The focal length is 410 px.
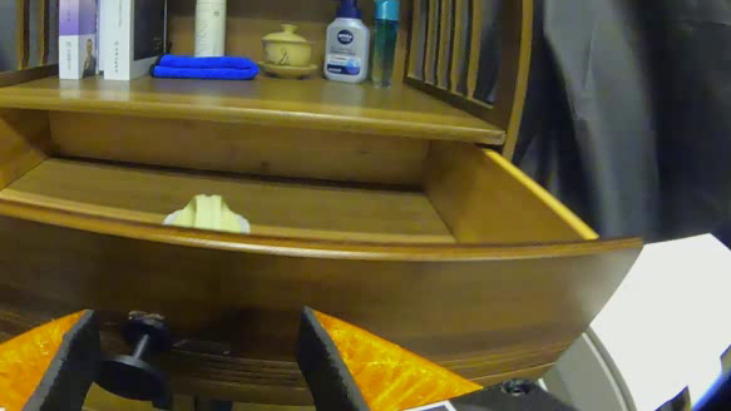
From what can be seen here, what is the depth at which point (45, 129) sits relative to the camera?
1.240 feet

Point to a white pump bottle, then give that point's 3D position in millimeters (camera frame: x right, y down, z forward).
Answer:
(211, 9), at (-191, -306, 468)

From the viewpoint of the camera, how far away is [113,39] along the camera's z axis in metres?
0.37

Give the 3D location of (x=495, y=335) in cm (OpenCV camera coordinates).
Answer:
(7.0, 7.2, 18.8)

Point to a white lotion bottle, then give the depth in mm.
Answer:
[347,45], 534 mm

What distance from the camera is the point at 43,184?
0.34m

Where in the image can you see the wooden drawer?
(226, 278)

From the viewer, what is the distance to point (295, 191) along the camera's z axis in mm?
448

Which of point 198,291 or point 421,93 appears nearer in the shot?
point 198,291

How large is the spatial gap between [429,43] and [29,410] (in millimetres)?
600

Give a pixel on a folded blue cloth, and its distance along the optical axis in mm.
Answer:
(203, 65), 450 mm

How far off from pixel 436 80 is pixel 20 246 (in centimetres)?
51.4

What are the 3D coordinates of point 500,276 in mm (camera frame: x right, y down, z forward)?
(60, 34, 167)

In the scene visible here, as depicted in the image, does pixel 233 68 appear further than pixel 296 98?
Yes

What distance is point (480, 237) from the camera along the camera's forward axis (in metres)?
0.35

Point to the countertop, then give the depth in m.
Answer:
(250, 100), 0.346 m

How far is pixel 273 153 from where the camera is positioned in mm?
466

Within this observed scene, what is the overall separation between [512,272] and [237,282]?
0.370ft

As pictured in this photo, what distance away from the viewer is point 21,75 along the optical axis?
12.95 inches

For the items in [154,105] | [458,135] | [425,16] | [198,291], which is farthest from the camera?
[425,16]

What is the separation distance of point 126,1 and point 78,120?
18.2cm

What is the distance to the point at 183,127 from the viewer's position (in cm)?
42.9

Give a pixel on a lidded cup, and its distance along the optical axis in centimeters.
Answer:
[287,52], 50.3 centimeters
